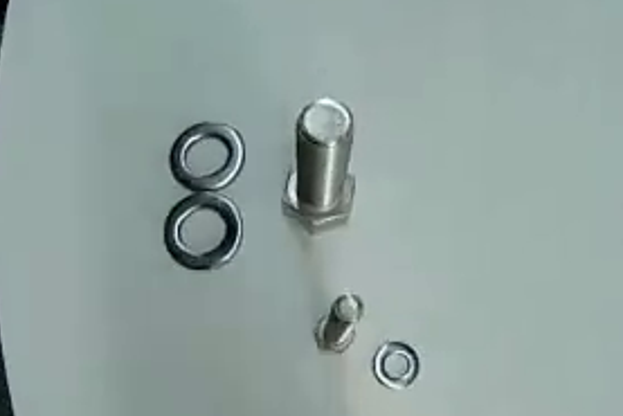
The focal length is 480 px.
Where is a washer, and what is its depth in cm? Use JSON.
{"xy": [203, 183], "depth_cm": 21.7}
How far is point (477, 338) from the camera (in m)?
0.201
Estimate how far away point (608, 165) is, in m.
0.230
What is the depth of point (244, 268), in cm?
20.7
